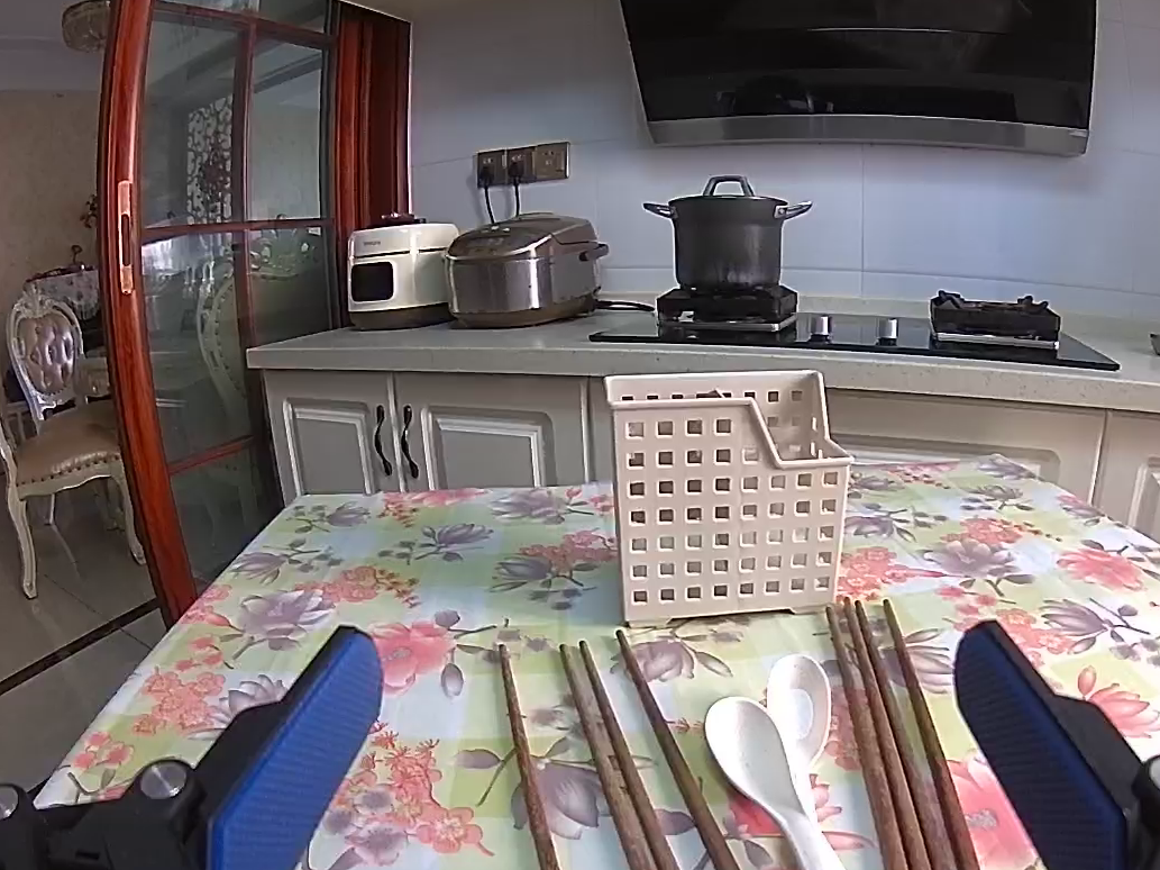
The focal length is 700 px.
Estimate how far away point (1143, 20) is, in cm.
103.1
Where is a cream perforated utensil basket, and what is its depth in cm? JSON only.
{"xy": [731, 471], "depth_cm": 40.8}
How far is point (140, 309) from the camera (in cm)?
105.6
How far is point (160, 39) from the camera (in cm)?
98.5
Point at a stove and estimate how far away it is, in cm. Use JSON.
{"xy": [962, 328], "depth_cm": 103.4}
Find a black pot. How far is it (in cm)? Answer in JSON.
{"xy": [725, 237], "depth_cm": 111.5}
